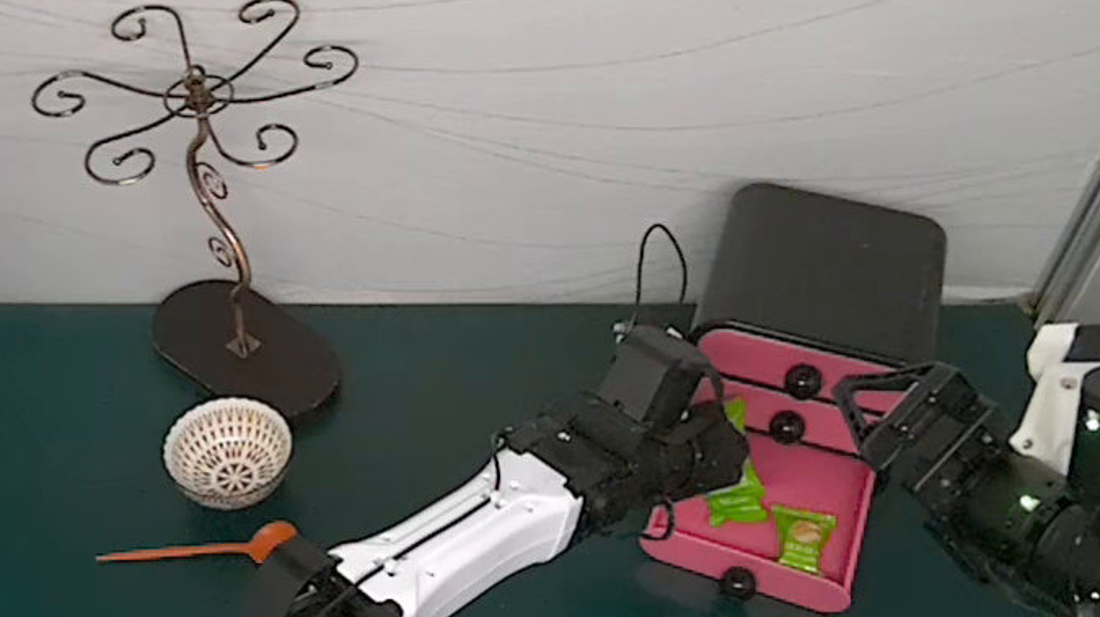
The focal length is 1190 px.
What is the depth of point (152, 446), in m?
1.061
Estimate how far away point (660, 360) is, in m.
0.798
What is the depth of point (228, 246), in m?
1.068
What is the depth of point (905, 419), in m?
0.637
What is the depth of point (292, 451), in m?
1.063
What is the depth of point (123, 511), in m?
1.090
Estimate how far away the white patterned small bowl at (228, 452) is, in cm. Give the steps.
Physical span ~ 10.8 cm
Edge pixels: (202, 505), (255, 399)
Span in the image = sqrt((255 - 202)**2 + (505 - 399)**2) = 119 px
Depth = focal length * physical span / span in the image = 1190 * 10.8 / 119 = 108.0 cm
